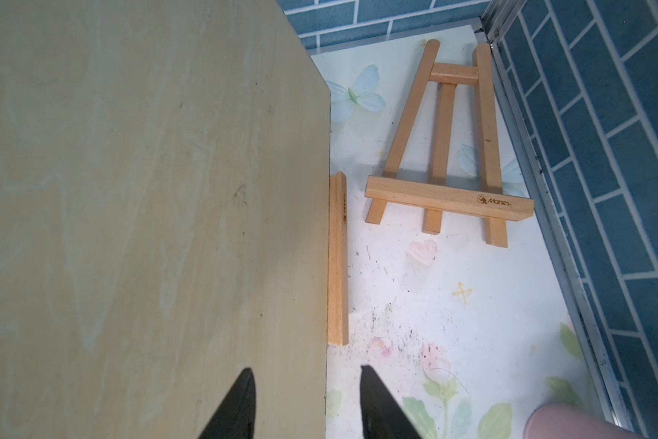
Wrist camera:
Compared with the jaws, is the small easel near (496,207) on the left or the right?
right
Estimate how much forward motion is left before the fingertips draw even with the small easel near (496,207). Report lengths in cm. Just the number.
22.5
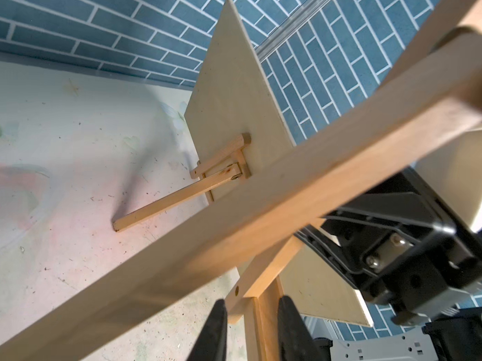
Compared with the jaws, is the small easel near (236,170) on the left or the right?
left
Estimate how much forward motion is left before the fingertips draw even with the small easel near (236,170). Report lengths in cm. Just the number.
27.8
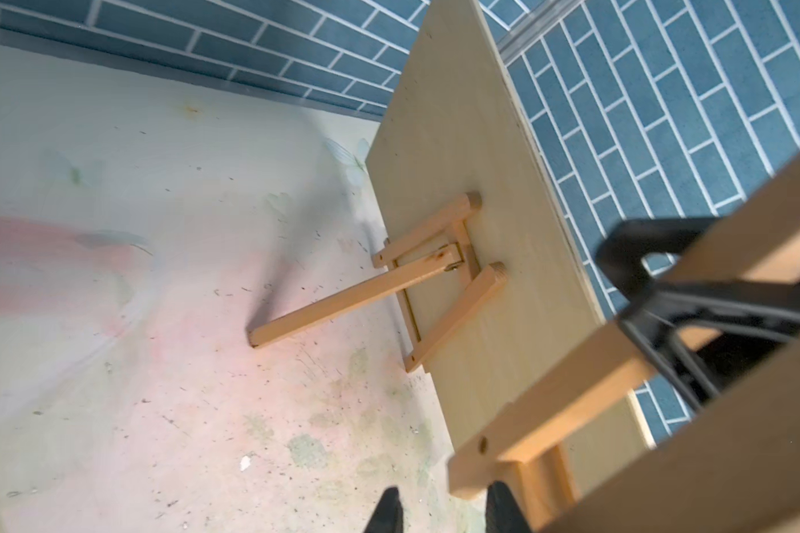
Compared with the jaws, is the small easel near (456,257) on the left or the right?
right
Estimate how much forward motion is left before the fingertips draw even with the small easel near (456,257). Report lengths in cm. Just the number.
27.9
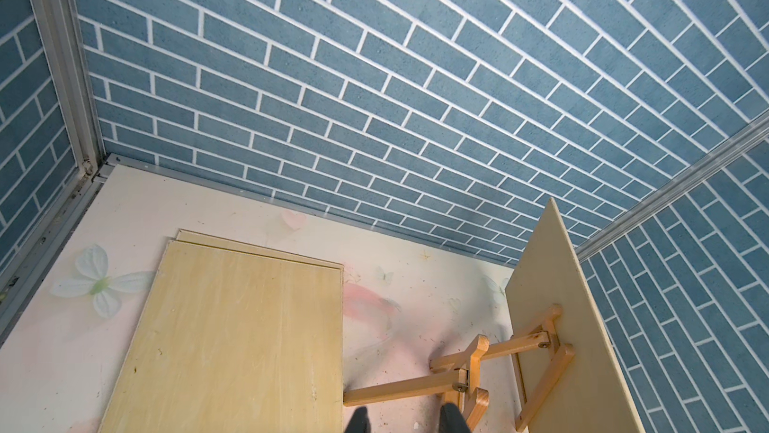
Compared with the jaws, is the wooden strip near (433,383) on the left or the right?
right
Estimate how much forward motion is left before the fingertips draw even with the wooden strip near (433,383). Report lengths in cm. Just the number.
23.4
